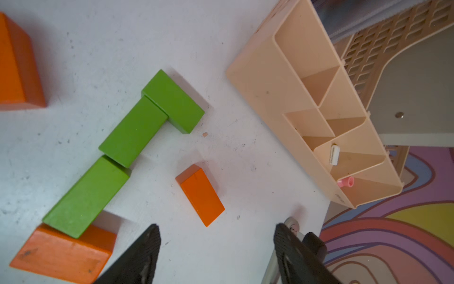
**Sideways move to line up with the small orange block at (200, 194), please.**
Probably 0.023 metres to the left.

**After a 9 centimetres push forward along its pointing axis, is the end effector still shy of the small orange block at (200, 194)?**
no

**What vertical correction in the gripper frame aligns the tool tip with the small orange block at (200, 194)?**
Move the gripper 0.043 metres down.

